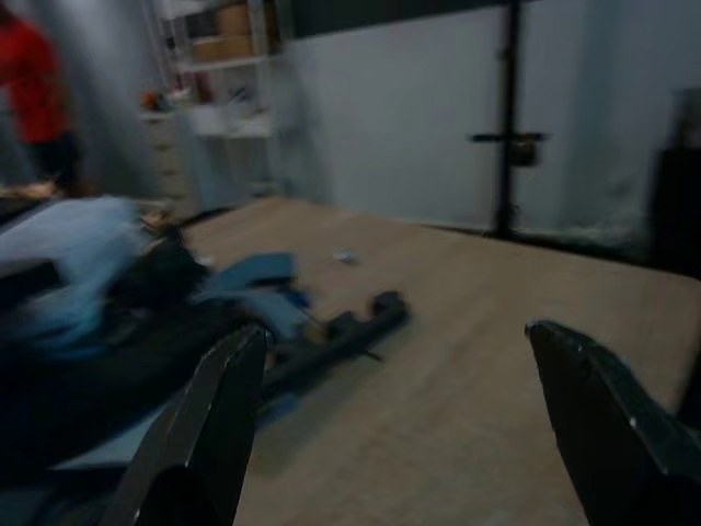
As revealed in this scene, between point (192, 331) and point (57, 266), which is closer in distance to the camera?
point (57, 266)

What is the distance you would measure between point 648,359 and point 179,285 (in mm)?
423

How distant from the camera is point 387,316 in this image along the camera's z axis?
41.6cm

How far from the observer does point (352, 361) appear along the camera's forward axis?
0.40m

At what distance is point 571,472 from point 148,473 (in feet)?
0.25

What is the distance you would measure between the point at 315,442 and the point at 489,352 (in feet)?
0.54

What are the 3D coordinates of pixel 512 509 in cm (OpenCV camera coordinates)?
(9.1, 14.2, 25.7)

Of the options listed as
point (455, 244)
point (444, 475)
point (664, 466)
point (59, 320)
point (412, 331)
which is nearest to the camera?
point (664, 466)

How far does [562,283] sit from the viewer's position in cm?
46.5

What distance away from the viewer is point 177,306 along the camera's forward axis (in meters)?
0.43

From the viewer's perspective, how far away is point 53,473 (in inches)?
11.21

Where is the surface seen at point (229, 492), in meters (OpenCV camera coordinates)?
(-0.021, 0.038, 0.074)

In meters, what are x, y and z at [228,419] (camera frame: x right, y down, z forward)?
(-0.022, 0.027, 0.078)

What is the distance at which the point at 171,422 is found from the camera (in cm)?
6.9

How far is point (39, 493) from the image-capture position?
0.28 meters

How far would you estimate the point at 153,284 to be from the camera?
43.9 cm

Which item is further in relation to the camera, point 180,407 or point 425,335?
point 425,335

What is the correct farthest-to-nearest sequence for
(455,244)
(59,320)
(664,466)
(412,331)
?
(455,244) → (412,331) → (59,320) → (664,466)

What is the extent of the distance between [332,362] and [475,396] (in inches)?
4.69

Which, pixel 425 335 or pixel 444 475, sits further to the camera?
pixel 425 335

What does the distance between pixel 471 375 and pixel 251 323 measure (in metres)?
0.20

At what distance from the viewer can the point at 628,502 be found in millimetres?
70

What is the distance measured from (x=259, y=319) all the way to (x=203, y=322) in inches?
1.91
